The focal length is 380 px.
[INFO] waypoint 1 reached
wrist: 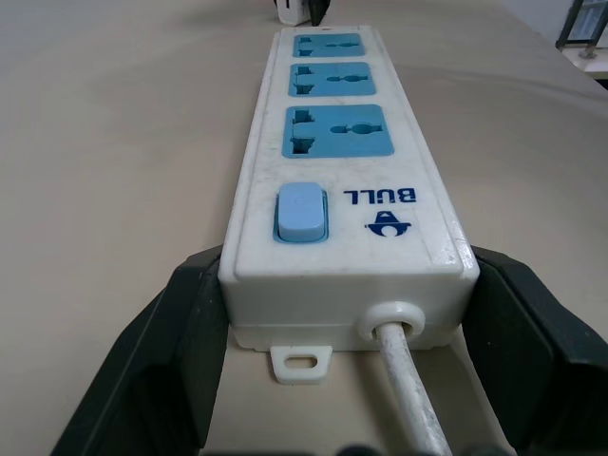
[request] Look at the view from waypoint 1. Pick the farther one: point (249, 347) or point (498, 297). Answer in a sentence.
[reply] Of the pair point (249, 347) and point (498, 297), the one farther out is point (249, 347).
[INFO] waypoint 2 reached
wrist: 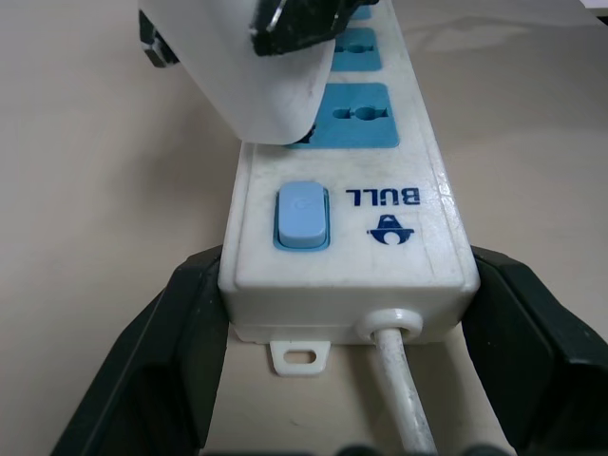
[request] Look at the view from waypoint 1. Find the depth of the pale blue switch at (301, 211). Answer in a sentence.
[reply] The depth of the pale blue switch at (301, 211) is 8.7 centimeters.
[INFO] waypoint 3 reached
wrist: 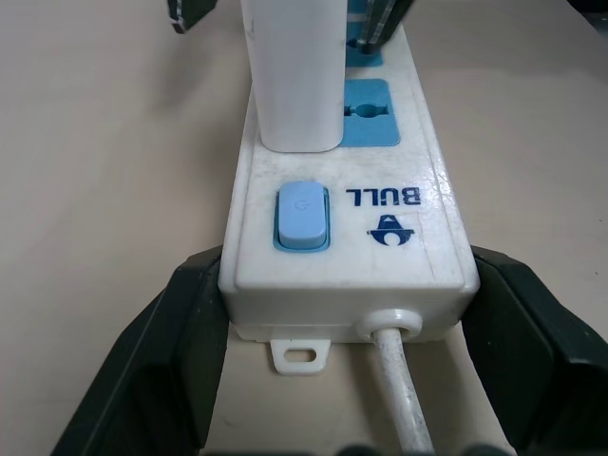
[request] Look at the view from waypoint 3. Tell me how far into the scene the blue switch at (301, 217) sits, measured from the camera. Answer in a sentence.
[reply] The distance from the camera to the blue switch at (301, 217) is 8.6 centimeters.
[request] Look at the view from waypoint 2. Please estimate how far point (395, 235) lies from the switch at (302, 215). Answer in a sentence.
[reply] Going straight from point (395, 235) to the switch at (302, 215) covers 2.2 centimeters.
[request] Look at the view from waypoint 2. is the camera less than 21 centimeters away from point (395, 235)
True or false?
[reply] true
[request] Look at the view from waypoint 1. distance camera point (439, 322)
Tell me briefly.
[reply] In camera coordinates, point (439, 322) has a depth of 8.9 centimeters.
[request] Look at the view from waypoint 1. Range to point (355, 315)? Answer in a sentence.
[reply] Relative to the camera, point (355, 315) sits at a depth of 8.8 centimeters.
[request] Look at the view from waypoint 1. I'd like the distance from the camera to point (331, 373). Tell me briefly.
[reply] The z-distance from the camera to point (331, 373) is 9.8 centimeters.
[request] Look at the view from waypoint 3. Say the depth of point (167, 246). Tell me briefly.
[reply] The camera sees point (167, 246) at a depth of 12.1 centimeters.
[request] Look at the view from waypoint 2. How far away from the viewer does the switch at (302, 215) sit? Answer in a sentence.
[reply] Along the camera's viewing axis, the switch at (302, 215) is 8.6 centimeters out.
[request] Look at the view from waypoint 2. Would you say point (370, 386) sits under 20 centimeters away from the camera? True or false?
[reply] true
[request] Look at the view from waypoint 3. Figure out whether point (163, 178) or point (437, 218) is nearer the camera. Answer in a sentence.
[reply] Looking at point (437, 218) and point (163, 178), what sits nearer the lens is point (437, 218).
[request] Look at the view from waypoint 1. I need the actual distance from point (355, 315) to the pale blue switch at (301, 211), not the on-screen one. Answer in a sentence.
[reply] The vector from point (355, 315) to the pale blue switch at (301, 211) has a length of 2.8 centimeters.
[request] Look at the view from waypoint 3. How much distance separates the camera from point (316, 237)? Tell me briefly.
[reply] Point (316, 237) has a depth from the camera of 8.3 centimeters.
